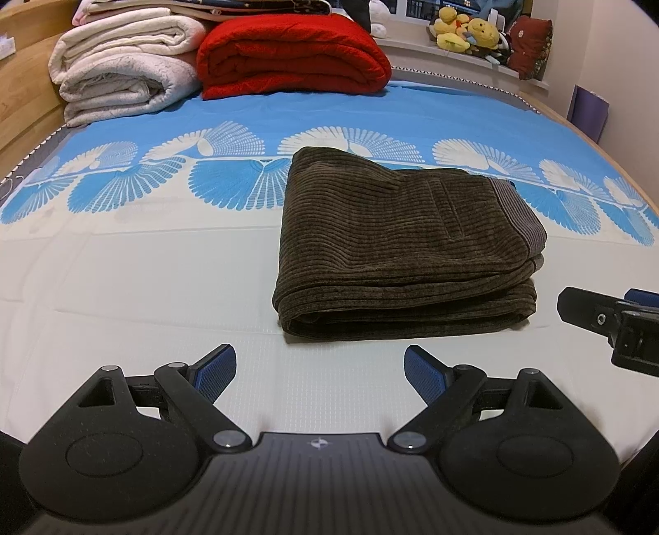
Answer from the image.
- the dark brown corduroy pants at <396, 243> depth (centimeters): 31.8
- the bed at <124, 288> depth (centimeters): 32.0
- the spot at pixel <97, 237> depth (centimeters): 38.0
